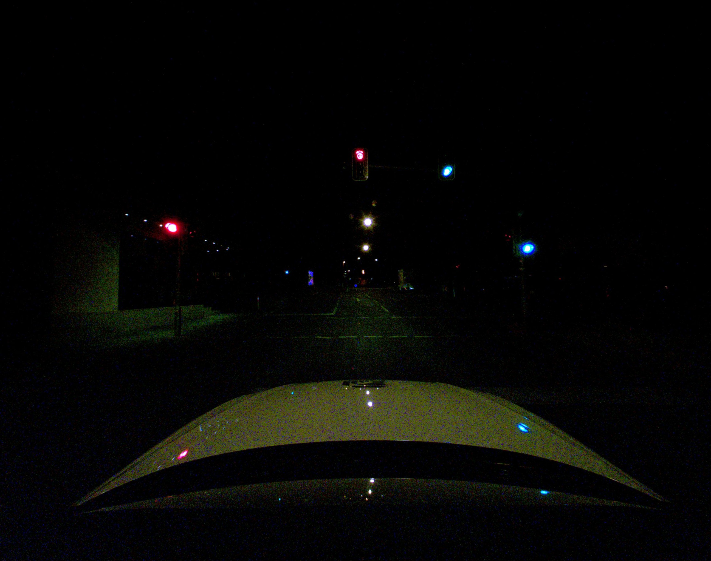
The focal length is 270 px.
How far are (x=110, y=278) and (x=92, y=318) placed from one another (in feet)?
3.61

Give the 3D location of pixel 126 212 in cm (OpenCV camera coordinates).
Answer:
(-570, -159, 647)

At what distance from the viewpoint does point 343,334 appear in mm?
7841

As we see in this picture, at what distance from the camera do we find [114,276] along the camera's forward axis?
721cm

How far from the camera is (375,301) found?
796 inches

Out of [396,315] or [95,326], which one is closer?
[95,326]

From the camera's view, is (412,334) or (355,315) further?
(355,315)

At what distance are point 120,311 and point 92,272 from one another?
4.26 feet

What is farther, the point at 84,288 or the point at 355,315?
the point at 355,315

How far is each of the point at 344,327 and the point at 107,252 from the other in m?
6.80

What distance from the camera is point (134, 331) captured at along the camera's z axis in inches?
306

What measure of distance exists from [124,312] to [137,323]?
530 millimetres

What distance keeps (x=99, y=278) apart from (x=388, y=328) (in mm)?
8035

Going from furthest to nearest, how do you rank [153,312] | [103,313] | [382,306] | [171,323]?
[382,306] → [171,323] → [153,312] → [103,313]

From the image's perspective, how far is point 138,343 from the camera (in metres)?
6.48

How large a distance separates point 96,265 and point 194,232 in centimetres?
233

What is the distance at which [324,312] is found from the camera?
525 inches

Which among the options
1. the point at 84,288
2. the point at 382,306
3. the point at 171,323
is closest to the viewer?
the point at 84,288

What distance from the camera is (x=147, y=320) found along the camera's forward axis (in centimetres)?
827

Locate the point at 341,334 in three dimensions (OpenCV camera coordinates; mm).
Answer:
(-548, 1600, 7702)

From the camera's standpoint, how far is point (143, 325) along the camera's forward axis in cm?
812

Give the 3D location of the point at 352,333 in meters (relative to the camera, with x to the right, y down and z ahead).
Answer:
(-0.22, 1.58, 7.75)

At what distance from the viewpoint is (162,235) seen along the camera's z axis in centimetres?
892
